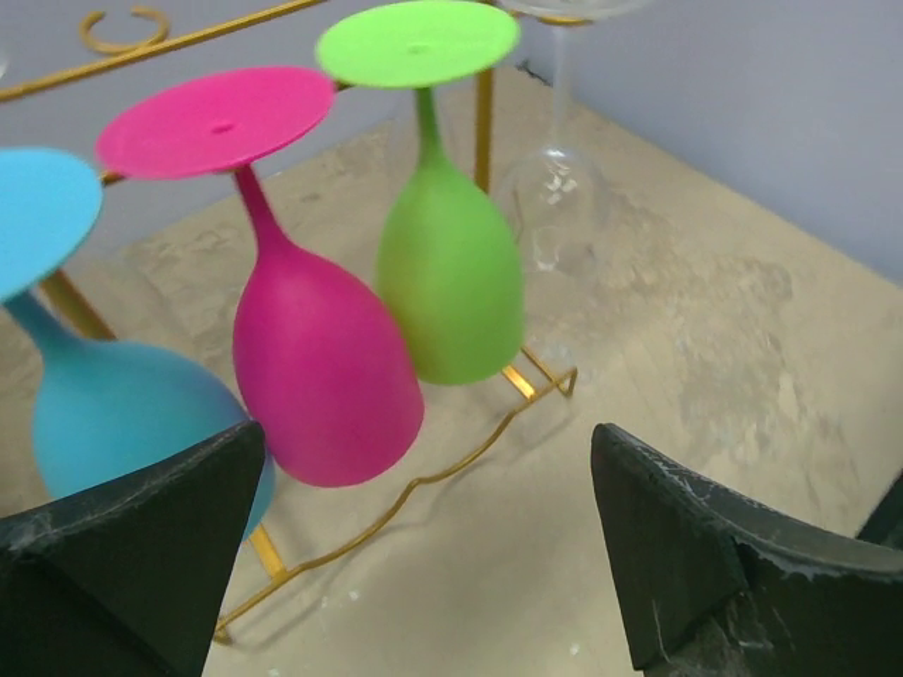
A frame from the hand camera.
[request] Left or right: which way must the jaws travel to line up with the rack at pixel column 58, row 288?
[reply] Confirmed: left.
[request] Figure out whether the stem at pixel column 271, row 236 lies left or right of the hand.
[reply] Should be left.
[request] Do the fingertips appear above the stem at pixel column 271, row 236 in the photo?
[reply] No.
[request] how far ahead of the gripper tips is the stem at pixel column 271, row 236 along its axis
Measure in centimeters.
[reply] I'd say 8.9 cm.
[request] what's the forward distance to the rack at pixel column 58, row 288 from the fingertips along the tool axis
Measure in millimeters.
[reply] Around 84 mm forward.
